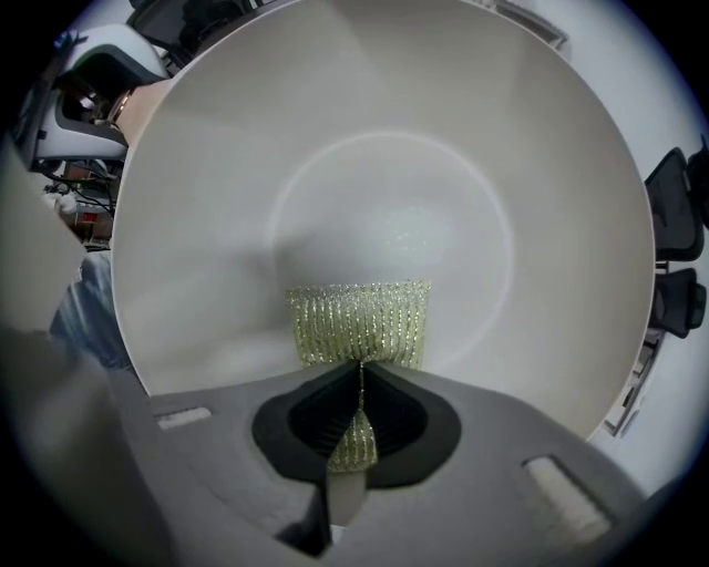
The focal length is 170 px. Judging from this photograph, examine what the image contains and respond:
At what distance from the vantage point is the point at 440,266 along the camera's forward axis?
11.4 centimetres

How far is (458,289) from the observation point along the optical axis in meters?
0.114

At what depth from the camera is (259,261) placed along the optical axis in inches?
4.78

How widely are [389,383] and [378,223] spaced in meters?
0.100

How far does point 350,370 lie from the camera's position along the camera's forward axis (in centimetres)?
9.2

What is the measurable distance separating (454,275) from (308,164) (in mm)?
137

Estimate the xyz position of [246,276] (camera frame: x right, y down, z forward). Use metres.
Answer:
(-0.089, -0.003, 0.122)

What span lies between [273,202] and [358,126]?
8.8cm

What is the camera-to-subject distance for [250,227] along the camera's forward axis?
11.8 cm

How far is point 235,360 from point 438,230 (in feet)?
0.668

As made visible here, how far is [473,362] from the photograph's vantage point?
11.4 cm

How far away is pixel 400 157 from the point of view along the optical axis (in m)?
0.108

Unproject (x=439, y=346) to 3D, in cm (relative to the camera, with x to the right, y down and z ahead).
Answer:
(6.5, 5.2, 12.1)

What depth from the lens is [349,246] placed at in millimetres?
117

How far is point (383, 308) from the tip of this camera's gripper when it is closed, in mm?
43

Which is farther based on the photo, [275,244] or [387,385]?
[275,244]

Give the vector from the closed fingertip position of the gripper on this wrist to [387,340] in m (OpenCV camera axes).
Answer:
(0.028, -0.010, 0.008)

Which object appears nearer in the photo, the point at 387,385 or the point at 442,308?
the point at 387,385

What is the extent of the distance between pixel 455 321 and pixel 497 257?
60 mm

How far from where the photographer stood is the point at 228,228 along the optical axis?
0.116 metres

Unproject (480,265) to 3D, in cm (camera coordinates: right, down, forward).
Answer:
(9.3, -1.1, 11.0)

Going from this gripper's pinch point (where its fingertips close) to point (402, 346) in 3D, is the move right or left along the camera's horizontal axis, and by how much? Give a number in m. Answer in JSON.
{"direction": "right", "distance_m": 0.040}

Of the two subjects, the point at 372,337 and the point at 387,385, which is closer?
the point at 387,385

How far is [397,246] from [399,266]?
0.046 feet
